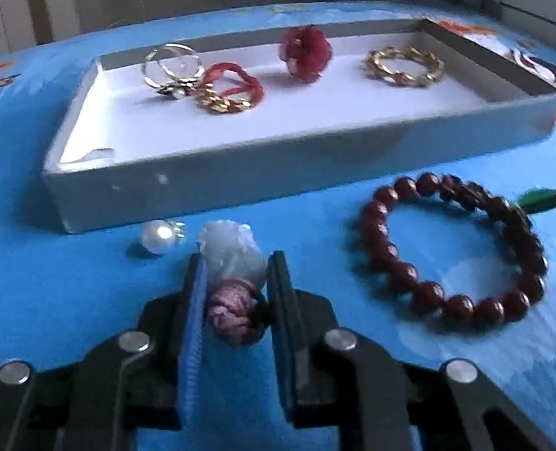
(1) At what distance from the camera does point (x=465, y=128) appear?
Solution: Approximately 184 mm.
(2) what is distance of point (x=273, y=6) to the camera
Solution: Approximately 494 mm.
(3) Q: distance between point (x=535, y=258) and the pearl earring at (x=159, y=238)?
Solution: Approximately 151 mm.
